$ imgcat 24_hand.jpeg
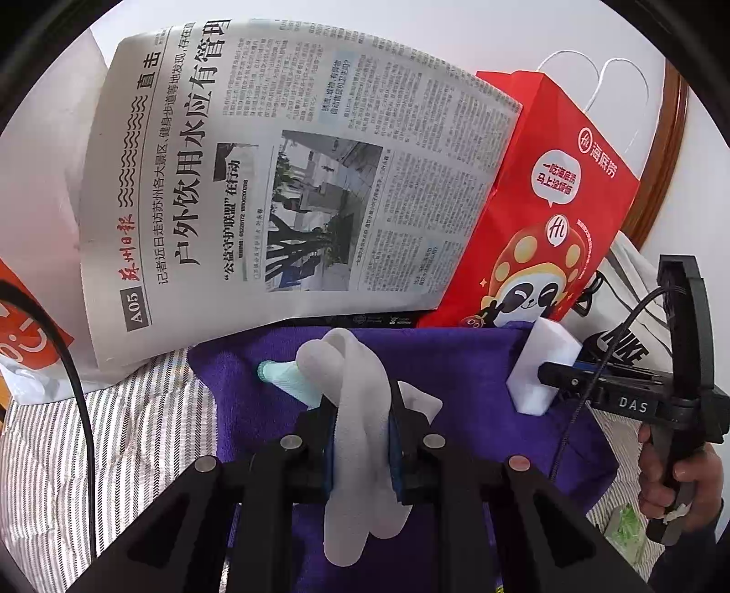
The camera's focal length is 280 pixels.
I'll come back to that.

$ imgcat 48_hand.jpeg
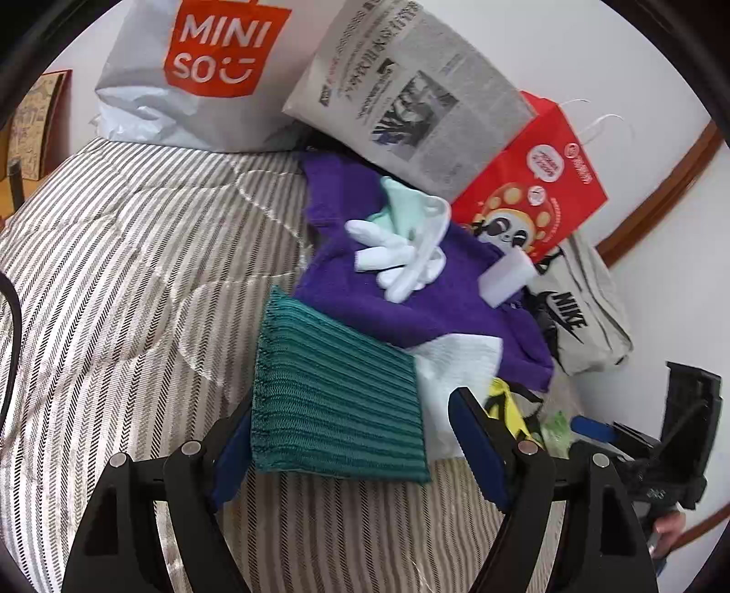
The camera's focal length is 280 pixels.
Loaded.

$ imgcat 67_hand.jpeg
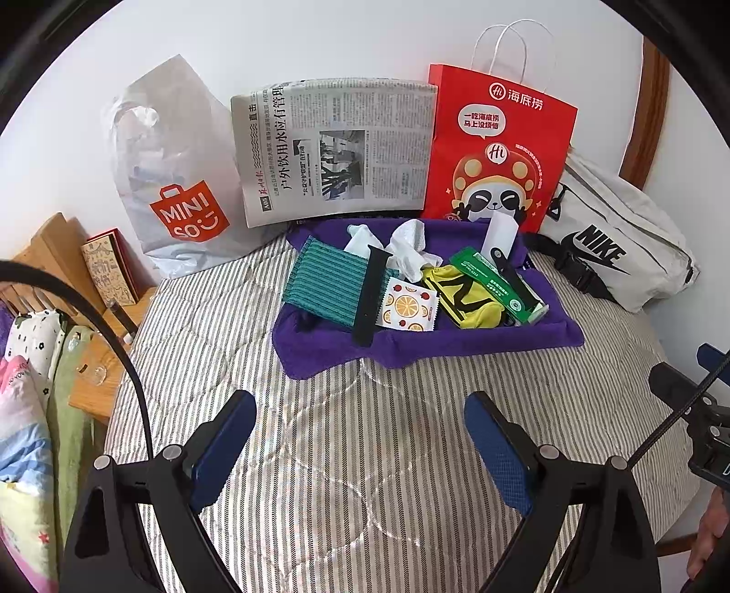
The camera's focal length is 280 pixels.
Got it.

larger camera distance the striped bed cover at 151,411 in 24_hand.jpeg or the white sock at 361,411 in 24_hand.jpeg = the striped bed cover
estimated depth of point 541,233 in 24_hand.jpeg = 21.7 cm
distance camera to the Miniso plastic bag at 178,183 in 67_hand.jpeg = 24.2 cm
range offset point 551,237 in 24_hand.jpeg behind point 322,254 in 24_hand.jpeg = 3.9 cm
